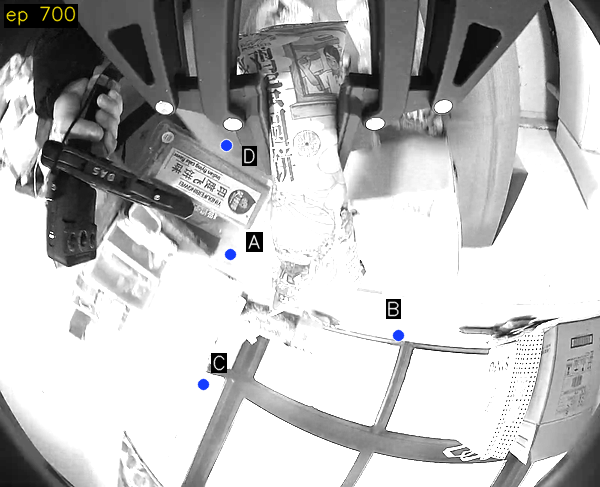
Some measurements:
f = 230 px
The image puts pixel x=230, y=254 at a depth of 760 mm.
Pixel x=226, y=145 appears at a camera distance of 435 mm.
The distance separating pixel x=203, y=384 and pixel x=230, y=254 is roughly 743 mm.
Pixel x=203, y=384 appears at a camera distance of 877 mm.
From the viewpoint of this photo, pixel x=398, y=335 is 743 mm away.
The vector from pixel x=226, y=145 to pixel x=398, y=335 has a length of 829 mm.
